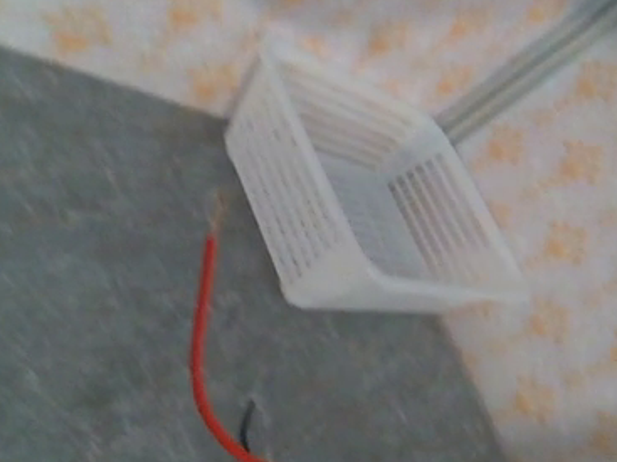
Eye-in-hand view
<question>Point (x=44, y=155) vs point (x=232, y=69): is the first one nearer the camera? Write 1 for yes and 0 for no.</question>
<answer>1</answer>
